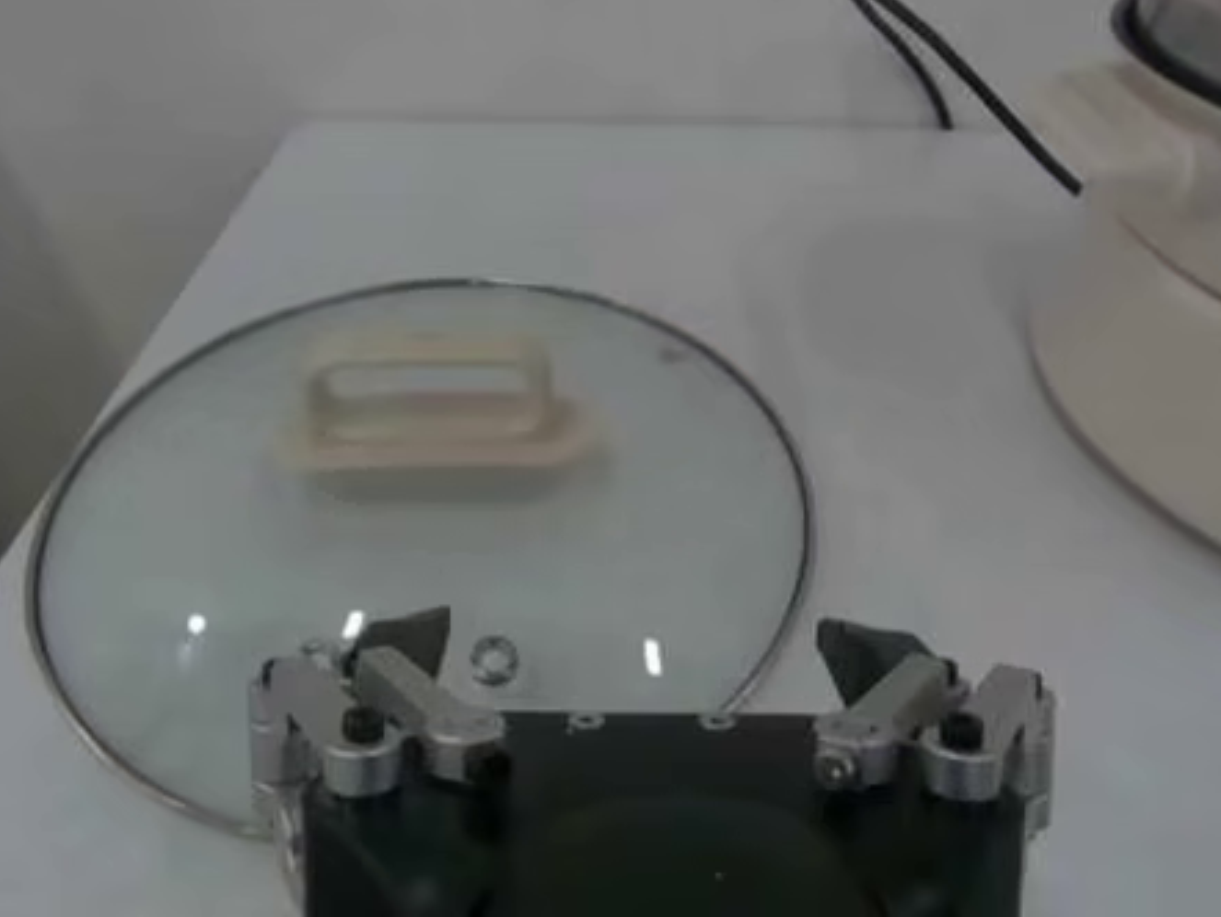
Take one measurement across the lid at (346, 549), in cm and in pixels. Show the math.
True span ≈ 27.9 cm
Endpoints: (32, 629), (787, 437)
Span in pixels = √((787 - 32)² + (629 - 437)²) = 779 px
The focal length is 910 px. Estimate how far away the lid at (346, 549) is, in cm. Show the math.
Depth = focal length × true span / span in pixels = 910 × 27.9 / 779 = 32.6 cm
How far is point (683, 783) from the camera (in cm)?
14.5
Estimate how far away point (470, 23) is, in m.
0.593
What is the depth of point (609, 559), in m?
0.321
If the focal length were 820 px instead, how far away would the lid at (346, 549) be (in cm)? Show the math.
Depth = focal length × true span / span in pixels = 820 × 27.9 / 779 = 29.4 cm
